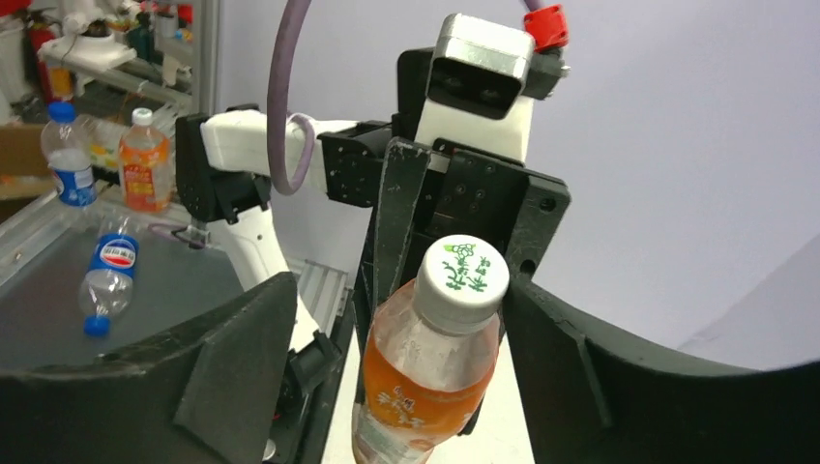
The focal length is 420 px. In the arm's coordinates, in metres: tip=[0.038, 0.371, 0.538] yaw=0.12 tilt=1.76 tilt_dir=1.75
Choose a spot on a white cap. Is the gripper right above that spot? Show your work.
White cap: at (462, 279)
Going straight down, the gripper lands at: (381, 321)
Error right in the picture ≈ 0.016 m
Error up in the picture ≈ -0.010 m (measured parallel to the ground, though from here the point appears above the landing spot)
Picture right, in the arm's axes = (cos(yaw), sin(yaw)) = (cos(0.12), sin(0.12)) = (0.993, 0.120)
Picture up, in the arm's axes = (-sin(yaw), cos(yaw)) = (-0.120, 0.993)
Move = error right * picture right + error up * picture up = 0.016 * (0.993, 0.120) + (-0.010) * (-0.120, 0.993) = (0.017, -0.008) m
New position = tip + move = (0.038, 0.371) + (0.017, -0.008) = (0.055, 0.363) m
Length of the move = sqrt(0.017^2 + (-0.008)^2) = 0.019 m
Lined up (within 0.02 m)? 0.019 < 0.02, so yes
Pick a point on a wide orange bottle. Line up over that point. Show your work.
Wide orange bottle: at (431, 350)
Going straight down, the gripper lands at: (381, 321)
Error right in the picture ≈ 0.016 m
Error up in the picture ≈ -0.016 m
Picture right, in the arm's axes = (cos(yaw), sin(yaw)) = (cos(0.12), sin(0.12)) = (0.993, 0.120)
Picture up, in the arm's axes = (-sin(yaw), cos(yaw)) = (-0.120, 0.993)
Move = error right * picture right + error up * picture up = 0.016 * (0.993, 0.120) + (-0.016) * (-0.120, 0.993) = (0.018, -0.014) m
New position = tip + move = (0.038, 0.371) + (0.018, -0.014) = (0.056, 0.357) m
Length of the move = sqrt(0.018^2 + (-0.014)^2) = 0.023 m
Already lined up (within 0.02 m)? 0.023 >= 0.02, so no
